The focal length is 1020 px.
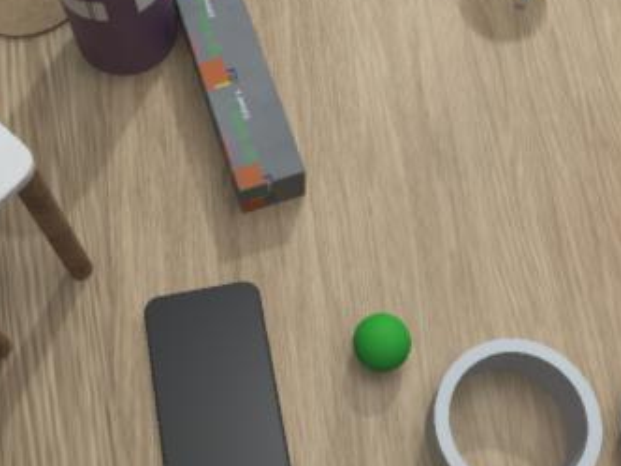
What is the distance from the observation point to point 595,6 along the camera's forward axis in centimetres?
72.4

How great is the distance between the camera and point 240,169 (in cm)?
63.5

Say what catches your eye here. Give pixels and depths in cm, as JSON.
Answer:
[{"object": "ball", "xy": [382, 343], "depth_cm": 60.3}]

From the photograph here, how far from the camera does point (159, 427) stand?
61.2 cm

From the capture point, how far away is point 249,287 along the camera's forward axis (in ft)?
2.104

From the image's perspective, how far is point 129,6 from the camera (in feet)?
2.033

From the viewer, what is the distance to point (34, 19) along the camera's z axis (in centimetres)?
71.4

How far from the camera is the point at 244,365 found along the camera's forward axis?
2.049 ft
